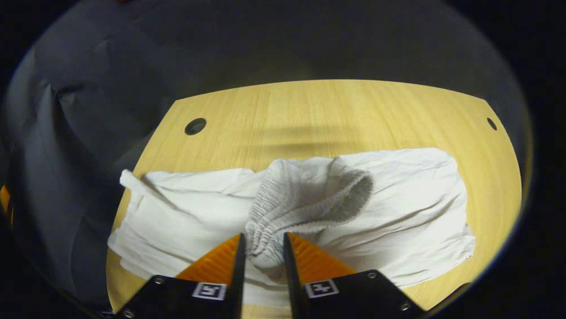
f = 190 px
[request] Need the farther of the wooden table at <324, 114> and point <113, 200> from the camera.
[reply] point <113, 200>
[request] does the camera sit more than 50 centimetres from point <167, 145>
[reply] no
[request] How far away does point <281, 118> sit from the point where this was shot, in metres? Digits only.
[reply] 0.333
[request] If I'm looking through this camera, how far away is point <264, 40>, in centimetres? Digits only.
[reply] 30.5
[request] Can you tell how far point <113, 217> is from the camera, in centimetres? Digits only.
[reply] 33.9
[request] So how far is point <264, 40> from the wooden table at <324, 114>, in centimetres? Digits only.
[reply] 22.1
